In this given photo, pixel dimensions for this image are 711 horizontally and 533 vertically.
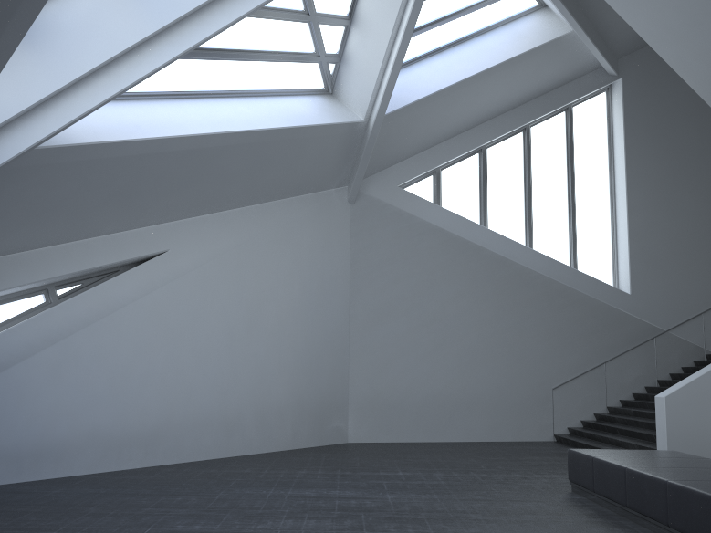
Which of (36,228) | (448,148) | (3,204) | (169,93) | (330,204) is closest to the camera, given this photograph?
(3,204)

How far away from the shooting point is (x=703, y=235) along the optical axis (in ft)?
72.5

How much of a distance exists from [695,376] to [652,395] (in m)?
6.01

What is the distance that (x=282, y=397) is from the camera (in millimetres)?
16500

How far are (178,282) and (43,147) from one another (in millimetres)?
4068

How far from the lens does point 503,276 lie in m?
20.2

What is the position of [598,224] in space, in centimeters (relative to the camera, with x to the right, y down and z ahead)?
(651, -114, 2192)

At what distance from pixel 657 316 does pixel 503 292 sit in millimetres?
4435

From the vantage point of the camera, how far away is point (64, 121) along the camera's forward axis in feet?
32.9

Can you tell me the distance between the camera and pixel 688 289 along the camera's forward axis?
21753 millimetres

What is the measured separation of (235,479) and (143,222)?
4656 mm

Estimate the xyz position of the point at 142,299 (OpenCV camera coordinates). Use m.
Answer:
(-3.52, 0.55, 13.31)

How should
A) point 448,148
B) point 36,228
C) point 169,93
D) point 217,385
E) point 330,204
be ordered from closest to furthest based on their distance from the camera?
point 36,228 → point 169,93 → point 217,385 → point 330,204 → point 448,148

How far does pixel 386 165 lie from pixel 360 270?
2642 mm

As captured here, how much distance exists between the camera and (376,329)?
1909 centimetres

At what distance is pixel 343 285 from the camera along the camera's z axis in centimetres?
1880

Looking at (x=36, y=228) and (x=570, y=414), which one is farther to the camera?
(x=570, y=414)

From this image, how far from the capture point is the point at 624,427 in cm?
1763

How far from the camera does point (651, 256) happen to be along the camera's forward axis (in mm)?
21544

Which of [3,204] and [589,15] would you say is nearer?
[3,204]

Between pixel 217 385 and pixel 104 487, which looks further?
pixel 217 385

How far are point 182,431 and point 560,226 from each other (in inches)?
472

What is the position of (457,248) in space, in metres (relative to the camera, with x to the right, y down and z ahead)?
(2.51, -0.44, 19.96)
